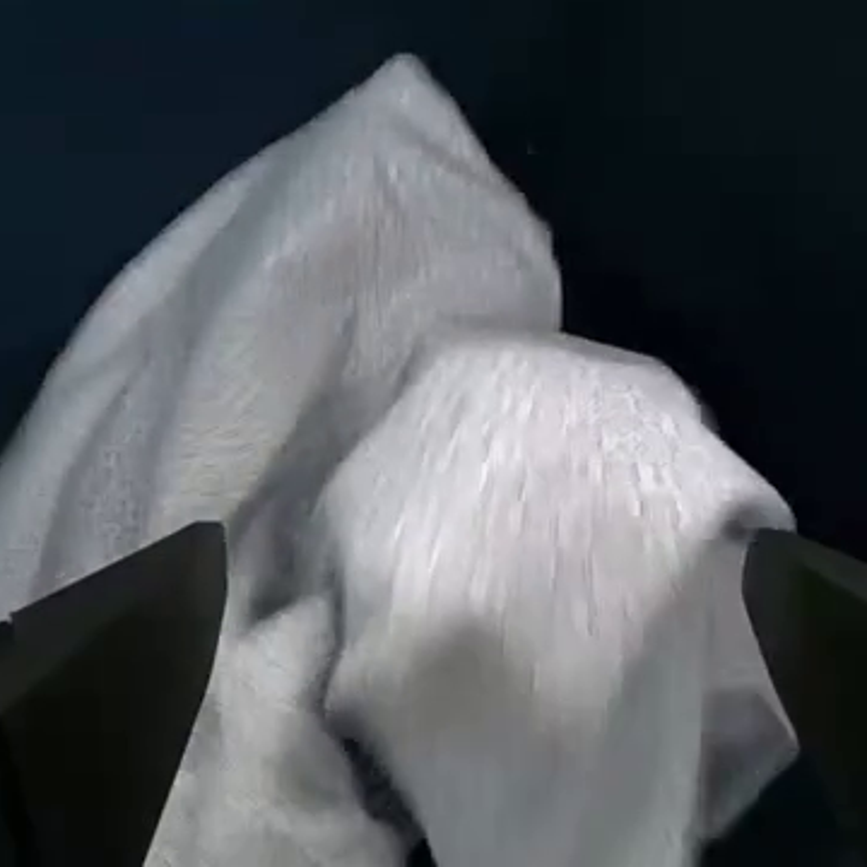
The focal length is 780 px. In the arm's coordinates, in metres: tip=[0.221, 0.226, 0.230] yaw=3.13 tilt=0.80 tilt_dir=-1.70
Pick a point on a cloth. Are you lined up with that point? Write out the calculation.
Cloth: pixel (490, 687)
Where the gripper would land if it went straight down: (428, 659)
Offset right in the image: about 0.014 m
Offset up in the image: about -0.006 m
Image right, in the arm's axes = (cos(yaw), sin(yaw)) = (cos(3.13), sin(3.13)) = (-1.000, 0.012)
Image up, in the arm's axes = (-sin(yaw), cos(yaw)) = (-0.012, -1.000)
Move = offset right * image right + offset up * image up = 0.014 * (-1.000, 0.012) + (-0.006) * (-0.012, -1.000) = (-0.014, 0.006) m
New position = tip + move = (0.221, 0.226) + (-0.014, 0.006) = (0.207, 0.232) m
Length of the move = sqrt((-0.014)^2 + 0.006^2) = 0.015 m
Lined up (within 0.02 m)? 0.015 < 0.02, so yes
